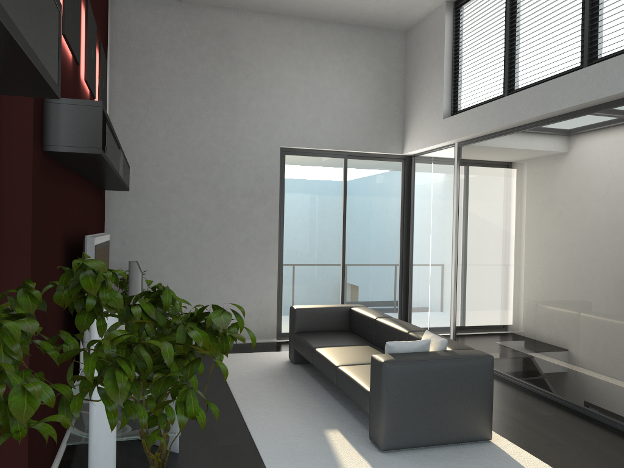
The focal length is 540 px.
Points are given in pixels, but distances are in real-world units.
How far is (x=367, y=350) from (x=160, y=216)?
333 cm

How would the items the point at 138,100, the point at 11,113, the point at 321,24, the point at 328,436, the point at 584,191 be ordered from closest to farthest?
1. the point at 11,113
2. the point at 328,436
3. the point at 584,191
4. the point at 138,100
5. the point at 321,24

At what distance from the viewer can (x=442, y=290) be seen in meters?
7.14

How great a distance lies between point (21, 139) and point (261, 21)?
17.3 ft

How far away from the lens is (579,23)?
4.90 metres

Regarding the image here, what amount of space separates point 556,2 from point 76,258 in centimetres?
496

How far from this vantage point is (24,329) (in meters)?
1.14

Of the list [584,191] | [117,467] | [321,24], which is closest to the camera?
[117,467]

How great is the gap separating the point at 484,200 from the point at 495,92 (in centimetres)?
121

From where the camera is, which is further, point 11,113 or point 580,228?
point 580,228

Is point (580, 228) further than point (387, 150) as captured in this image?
No

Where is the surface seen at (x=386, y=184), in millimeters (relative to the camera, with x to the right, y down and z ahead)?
(1101, -739, 8039)

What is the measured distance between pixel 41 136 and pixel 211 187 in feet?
13.9

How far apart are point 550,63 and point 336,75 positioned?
10.4 ft

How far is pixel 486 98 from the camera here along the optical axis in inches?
246

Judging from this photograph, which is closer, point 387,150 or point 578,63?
point 578,63

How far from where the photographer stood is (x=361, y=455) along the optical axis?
376cm

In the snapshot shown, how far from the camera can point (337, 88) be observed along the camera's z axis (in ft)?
25.2

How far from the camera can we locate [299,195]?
7646mm

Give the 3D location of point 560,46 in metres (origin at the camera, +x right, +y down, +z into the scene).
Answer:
(2.35, -1.78, 5.12)

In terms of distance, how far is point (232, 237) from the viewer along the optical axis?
729 cm

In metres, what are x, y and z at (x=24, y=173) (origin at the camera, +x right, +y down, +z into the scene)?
(-1.46, -0.31, 2.74)

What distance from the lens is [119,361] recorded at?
1.00m
